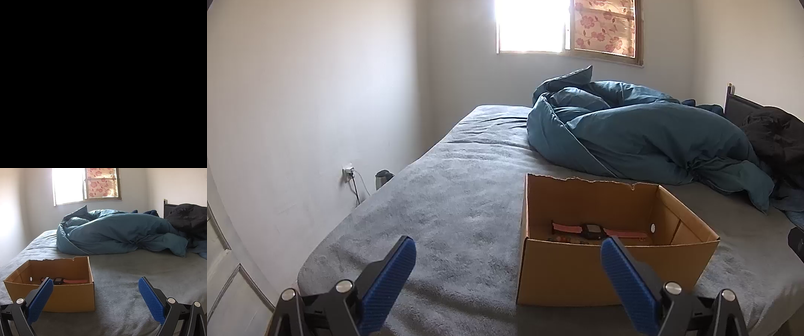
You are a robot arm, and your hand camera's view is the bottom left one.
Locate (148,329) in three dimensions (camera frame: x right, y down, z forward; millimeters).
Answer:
(122, 203, 205)

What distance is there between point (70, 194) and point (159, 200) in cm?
176.2

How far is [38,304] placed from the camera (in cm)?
7.1

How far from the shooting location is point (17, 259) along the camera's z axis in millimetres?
631

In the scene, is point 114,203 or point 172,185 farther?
point 114,203

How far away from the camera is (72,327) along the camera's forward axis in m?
0.23

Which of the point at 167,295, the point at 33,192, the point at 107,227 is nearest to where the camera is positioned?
the point at 167,295

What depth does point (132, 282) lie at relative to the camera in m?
0.43

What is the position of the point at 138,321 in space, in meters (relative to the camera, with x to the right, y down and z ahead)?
(0.100, 0.192, 0.235)

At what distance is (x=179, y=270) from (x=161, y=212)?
5.248 ft

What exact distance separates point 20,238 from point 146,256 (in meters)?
2.03

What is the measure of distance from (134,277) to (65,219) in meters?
0.91

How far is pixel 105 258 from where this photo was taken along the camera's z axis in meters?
0.69

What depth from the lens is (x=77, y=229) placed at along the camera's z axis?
0.76 metres

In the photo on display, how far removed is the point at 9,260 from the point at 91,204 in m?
1.84

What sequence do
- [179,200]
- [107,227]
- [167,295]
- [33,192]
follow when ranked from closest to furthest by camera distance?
[167,295] < [107,227] < [179,200] < [33,192]

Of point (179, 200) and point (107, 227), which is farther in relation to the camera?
point (179, 200)

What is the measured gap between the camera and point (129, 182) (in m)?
1.85

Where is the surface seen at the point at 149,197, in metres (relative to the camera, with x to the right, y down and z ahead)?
(1.037, -1.191, 1.958)

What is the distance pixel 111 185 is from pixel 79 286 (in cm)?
224.7

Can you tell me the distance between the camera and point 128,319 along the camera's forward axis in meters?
0.25

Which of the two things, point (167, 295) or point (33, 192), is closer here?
point (167, 295)

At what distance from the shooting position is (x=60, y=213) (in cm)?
189.6
